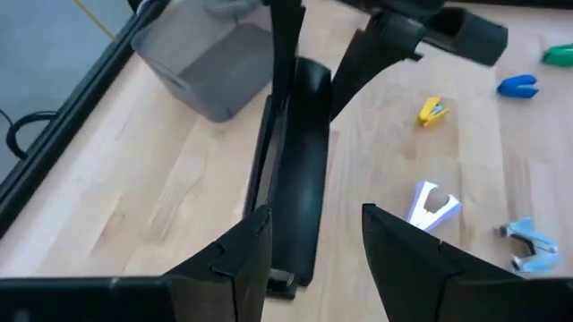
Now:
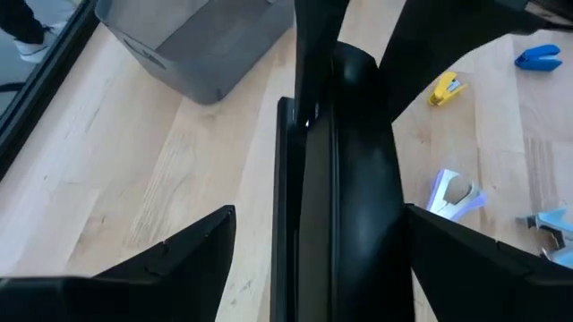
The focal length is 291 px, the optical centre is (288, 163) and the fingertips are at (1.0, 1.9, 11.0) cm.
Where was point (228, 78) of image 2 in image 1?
[237, 99]
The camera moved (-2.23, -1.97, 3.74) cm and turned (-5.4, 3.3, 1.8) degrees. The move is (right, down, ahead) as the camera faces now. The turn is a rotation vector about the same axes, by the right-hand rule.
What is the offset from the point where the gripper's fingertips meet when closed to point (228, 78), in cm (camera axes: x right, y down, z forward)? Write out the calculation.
Same point in image 1: (237, 99)
Lens distortion: small, but the point shifts too little to triangulate reliably
Estimated depth ≈ 32.1 cm
Right of the camera = (x − centre x) × depth / focal length = (228 − 288) × 32.1 / 291 = -6.6 cm
Down from the camera = (y − centre y) × depth / focal length = (78 − 163) × 32.1 / 291 = -9.4 cm
Offset = (right, down, depth) − fingertips = (-6.6, -9.4, 32.1) − (1.0, 1.9, 11.0) = (-7.6, -11.3, 21.1) cm
Would the fingertips close on that exact spot? no
